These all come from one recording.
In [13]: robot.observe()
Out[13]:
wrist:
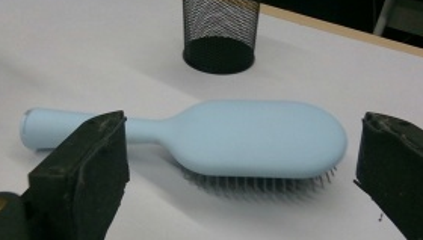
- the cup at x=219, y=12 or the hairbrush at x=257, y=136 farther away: The cup
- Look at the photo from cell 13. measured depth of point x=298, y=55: 15.5 inches
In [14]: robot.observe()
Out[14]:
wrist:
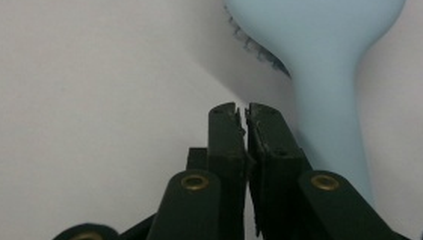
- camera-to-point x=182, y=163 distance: 5.2 inches
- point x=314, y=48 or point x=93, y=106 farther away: Point x=93, y=106
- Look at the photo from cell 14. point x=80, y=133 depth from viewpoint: 5.4 inches
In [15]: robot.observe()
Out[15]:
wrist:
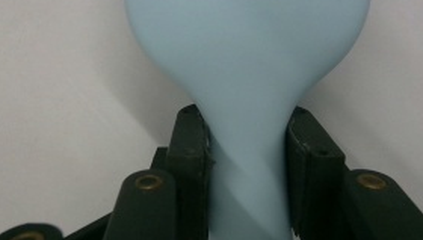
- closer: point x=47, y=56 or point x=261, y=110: Point x=261, y=110
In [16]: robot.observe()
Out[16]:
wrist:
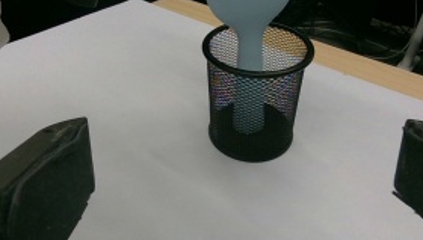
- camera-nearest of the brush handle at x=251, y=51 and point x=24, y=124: The brush handle at x=251, y=51
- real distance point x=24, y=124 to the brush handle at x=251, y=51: 9.5 inches
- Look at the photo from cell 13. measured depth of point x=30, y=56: 14.0 inches
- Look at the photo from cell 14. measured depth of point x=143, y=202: 5.0 inches
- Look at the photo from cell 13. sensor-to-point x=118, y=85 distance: 12.6 inches
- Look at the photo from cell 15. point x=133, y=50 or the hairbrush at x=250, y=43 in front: The hairbrush at x=250, y=43
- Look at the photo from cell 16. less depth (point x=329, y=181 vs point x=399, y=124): Point x=329, y=181
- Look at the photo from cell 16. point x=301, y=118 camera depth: 13.5 inches
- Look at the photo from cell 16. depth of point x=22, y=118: 13.5 inches
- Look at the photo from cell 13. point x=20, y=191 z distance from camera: 8.4 inches
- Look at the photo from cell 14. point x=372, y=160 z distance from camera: 5.1 inches
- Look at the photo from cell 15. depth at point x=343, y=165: 2.7 inches
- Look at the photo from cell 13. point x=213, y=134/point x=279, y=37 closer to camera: Point x=213, y=134
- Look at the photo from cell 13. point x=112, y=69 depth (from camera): 13.5 inches
